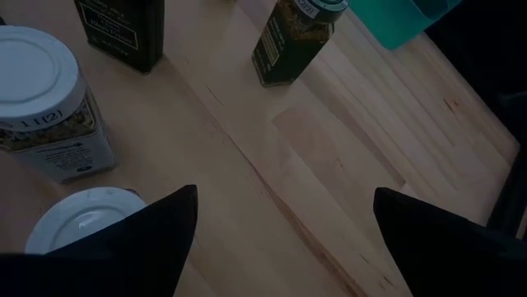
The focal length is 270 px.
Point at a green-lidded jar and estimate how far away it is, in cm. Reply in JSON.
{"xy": [297, 32], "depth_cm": 21.5}
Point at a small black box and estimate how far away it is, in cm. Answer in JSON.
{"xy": [123, 24], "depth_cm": 19.5}
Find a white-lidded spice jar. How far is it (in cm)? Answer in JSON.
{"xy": [52, 131], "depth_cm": 12.5}
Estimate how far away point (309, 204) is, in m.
0.258
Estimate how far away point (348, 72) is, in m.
0.338
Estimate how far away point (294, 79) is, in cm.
29.0
